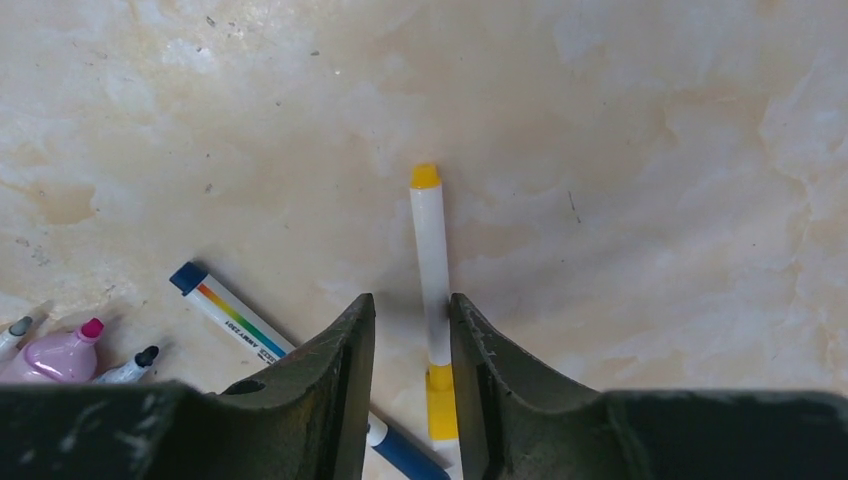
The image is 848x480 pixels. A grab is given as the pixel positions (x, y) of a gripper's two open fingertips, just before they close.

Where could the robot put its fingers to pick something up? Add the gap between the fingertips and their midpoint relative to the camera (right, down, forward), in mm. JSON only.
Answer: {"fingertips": [[202, 330], [264, 280]], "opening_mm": 32, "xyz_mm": [-68, 22, 152]}

